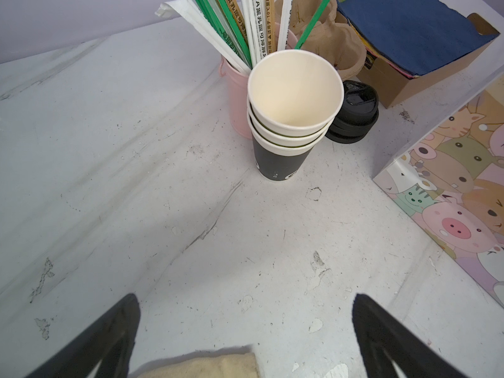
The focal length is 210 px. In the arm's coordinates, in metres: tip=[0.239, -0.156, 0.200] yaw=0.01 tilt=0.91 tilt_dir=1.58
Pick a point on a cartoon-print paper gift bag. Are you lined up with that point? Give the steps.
Cartoon-print paper gift bag: at (471, 181)
Spot straight below the gripper: (250, 298)
Error right in the image ≈ 0.216 m
Error up in the image ≈ 0.096 m
Image right, in the arm's axes = (cos(yaw), sin(yaw)) = (cos(0.01), sin(0.01)) = (1.000, 0.010)
Image up, in the arm's axes = (-sin(yaw), cos(yaw)) = (-0.010, 1.000)
Move = error right × image right + error up × image up = 0.216 × (1.000, 0.010) + 0.096 × (-0.010, 1.000) = (0.215, 0.098) m
New position = tip + move = (0.239, -0.156) + (0.215, 0.098) = (0.454, -0.058) m
Length of the move = √(0.215² + 0.098²) = 0.236 m
Lined up (within 0.02 m)? 0.236 ≥ 0.02, so no
